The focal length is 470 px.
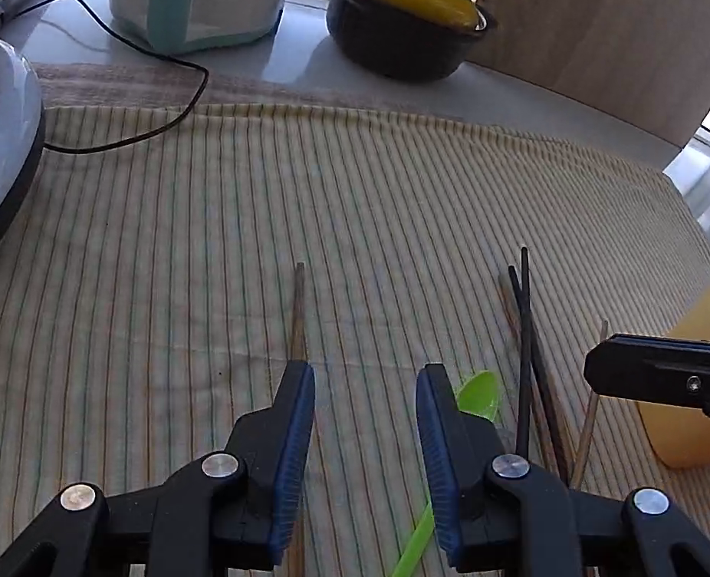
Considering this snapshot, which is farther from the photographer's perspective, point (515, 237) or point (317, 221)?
point (515, 237)

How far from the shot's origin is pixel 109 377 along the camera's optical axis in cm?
18.3

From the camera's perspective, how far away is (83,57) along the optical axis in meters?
0.30

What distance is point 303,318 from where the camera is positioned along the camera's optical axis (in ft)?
0.78

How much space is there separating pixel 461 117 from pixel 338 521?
382 mm

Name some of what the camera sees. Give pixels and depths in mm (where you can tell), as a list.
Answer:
- green plastic spoon (399, 571): 176 mm
- black cable (163, 128)
- striped cloth (131, 310): 205 mm
- yellow tub (699, 432): 226 mm

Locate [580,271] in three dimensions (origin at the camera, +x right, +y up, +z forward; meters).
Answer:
(0.178, 0.012, 0.345)

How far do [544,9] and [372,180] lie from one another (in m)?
0.39

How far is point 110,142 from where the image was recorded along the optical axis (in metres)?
0.26

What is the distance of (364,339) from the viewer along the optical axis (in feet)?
0.80

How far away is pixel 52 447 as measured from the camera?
0.16m

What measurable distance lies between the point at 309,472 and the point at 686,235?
0.52m

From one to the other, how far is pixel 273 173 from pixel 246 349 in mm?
125

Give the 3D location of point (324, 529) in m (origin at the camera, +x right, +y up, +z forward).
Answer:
(-0.013, -0.101, 0.180)

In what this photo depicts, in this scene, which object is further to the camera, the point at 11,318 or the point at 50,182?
the point at 50,182

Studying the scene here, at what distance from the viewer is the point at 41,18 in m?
0.32

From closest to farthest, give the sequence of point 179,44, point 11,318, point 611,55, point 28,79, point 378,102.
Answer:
1. point 11,318
2. point 28,79
3. point 179,44
4. point 378,102
5. point 611,55

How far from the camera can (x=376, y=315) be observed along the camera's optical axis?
0.26 metres
